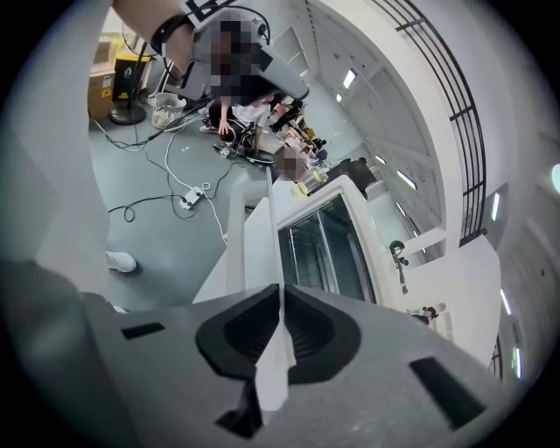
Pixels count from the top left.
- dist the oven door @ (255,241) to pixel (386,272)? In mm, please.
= 291
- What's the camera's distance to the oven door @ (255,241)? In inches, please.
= 13.5
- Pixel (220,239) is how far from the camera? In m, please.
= 0.965
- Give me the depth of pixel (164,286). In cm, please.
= 57.5
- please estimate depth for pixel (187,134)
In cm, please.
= 112.4
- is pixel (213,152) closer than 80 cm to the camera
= no
